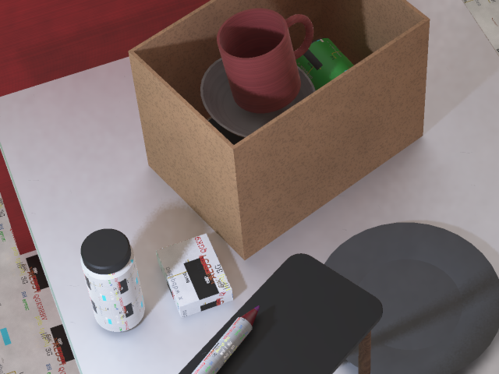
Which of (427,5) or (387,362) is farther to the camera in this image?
(427,5)

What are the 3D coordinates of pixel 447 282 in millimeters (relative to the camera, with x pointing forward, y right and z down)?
(1795, 239, 116)

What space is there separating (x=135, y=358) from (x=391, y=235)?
34.9cm

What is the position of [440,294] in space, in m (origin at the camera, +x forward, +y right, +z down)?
(1.785, 0.230, 0.130)

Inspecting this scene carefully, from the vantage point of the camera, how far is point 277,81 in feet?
5.773

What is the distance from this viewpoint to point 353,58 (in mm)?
1969

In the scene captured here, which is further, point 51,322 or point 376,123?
point 51,322

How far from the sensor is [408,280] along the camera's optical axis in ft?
5.905

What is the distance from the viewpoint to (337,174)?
1.853 m

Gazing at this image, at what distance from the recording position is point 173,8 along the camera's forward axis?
94.94 inches

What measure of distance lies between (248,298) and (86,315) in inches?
7.75

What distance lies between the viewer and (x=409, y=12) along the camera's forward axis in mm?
1785

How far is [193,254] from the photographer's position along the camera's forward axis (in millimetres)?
1814

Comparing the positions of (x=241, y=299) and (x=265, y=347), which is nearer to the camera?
(x=265, y=347)

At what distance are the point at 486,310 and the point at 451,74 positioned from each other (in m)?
0.385

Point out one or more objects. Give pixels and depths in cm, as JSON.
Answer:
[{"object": "jar", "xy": [112, 280], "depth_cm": 168.9}, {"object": "mug", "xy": [268, 71], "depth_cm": 174.2}]

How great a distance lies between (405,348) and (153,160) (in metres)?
0.413

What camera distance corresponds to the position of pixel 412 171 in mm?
1905
